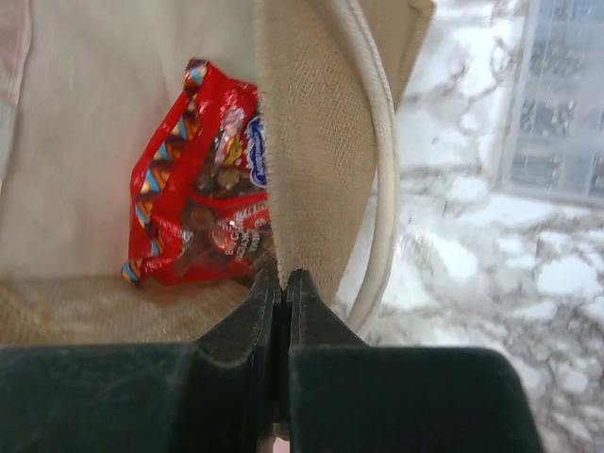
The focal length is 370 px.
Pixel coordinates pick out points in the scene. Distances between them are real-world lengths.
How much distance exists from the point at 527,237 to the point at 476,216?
0.05 m

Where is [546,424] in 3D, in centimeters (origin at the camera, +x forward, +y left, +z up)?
(35.0, -23.2, -18.7)

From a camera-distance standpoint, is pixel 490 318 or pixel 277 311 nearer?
pixel 277 311

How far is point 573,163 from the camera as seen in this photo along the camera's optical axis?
1.124ft

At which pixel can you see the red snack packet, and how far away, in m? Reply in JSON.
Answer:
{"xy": [203, 180], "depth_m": 0.283}

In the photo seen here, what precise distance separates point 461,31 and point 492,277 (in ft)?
0.82

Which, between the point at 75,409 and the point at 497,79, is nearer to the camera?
the point at 75,409

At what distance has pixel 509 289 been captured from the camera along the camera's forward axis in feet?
1.18

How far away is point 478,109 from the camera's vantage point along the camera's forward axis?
1.208ft

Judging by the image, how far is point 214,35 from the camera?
0.967 feet

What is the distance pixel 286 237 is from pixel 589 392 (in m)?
0.38

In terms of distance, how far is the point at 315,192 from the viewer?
13.8 cm

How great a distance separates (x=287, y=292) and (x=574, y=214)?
356 millimetres

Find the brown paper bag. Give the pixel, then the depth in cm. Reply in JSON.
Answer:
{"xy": [311, 142], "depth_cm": 13.7}

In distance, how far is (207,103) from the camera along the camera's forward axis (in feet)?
0.93

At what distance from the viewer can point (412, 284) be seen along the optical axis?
0.37m

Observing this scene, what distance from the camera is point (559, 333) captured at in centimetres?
35.1

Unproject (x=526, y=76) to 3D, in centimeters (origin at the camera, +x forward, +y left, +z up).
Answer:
(34.5, -20.9, 14.3)

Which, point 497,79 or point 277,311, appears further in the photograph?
point 497,79
